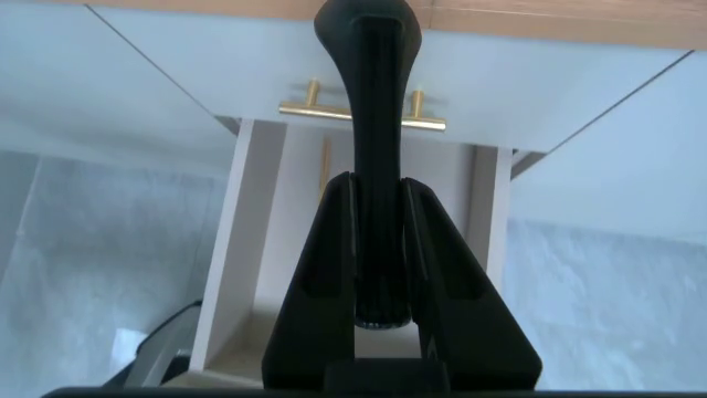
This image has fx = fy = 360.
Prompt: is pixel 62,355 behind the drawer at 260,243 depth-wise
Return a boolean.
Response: True

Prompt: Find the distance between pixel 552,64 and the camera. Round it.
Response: 27 cm

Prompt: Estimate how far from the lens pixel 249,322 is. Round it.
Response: 59 cm

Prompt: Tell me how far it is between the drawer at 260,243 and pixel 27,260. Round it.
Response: 97 cm

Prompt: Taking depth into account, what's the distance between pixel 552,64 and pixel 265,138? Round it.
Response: 39 cm

